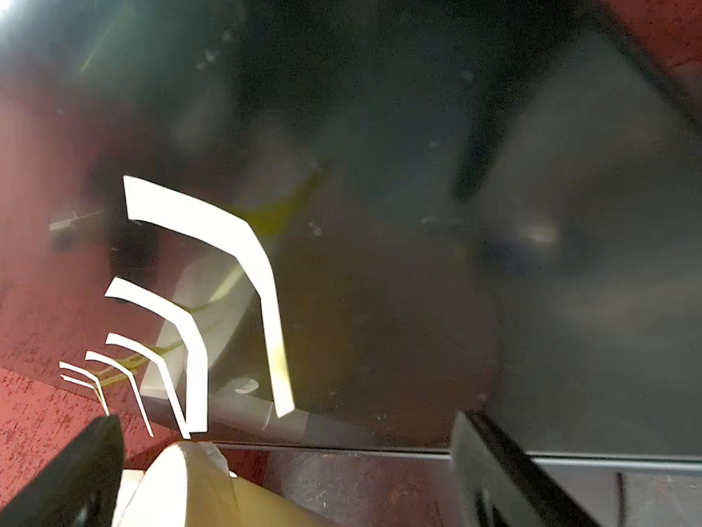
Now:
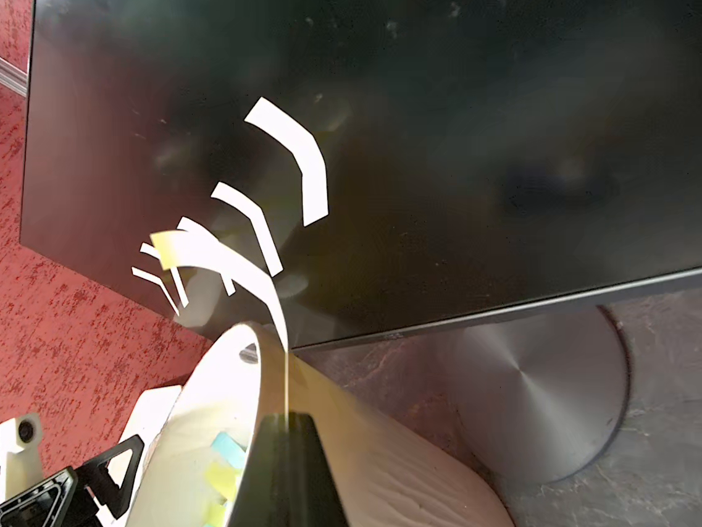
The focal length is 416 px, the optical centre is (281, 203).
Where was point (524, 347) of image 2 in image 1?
hidden
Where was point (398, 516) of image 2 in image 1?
out of view
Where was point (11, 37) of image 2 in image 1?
out of view
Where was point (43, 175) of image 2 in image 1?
out of view
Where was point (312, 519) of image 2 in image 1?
on the gripper
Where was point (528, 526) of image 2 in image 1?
out of view
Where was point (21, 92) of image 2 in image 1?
out of view
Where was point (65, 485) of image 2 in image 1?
out of view
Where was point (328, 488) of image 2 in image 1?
on the gripper
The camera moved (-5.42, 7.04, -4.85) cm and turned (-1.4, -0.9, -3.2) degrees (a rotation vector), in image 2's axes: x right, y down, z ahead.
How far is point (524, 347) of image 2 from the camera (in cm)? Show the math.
In image 1: hidden, so can't triangulate
Estimated depth ≈ 45.2 cm
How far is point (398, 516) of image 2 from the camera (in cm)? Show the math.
In image 1: out of view, so can't triangulate
Estimated depth ≈ 31.4 cm
